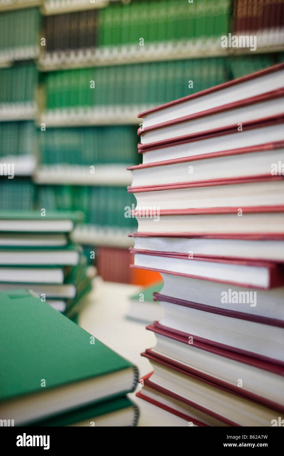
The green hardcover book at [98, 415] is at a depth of 20 in.
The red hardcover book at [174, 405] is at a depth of 25 in.
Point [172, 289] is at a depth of 25 in.
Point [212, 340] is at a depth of 23 in.
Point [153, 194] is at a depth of 26 in.
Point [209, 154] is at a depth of 22 in.
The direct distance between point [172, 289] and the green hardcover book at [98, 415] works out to 9 in.
